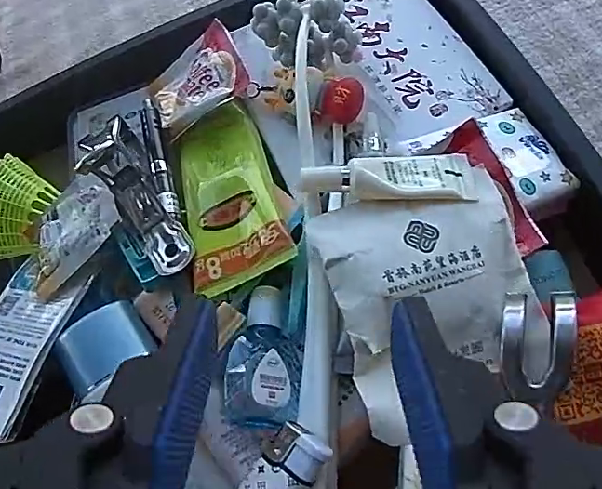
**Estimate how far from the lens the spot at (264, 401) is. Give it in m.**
0.198

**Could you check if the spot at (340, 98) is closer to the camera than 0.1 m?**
No.

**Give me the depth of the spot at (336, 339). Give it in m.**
0.210

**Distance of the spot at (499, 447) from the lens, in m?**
0.079

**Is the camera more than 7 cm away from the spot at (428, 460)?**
Yes.

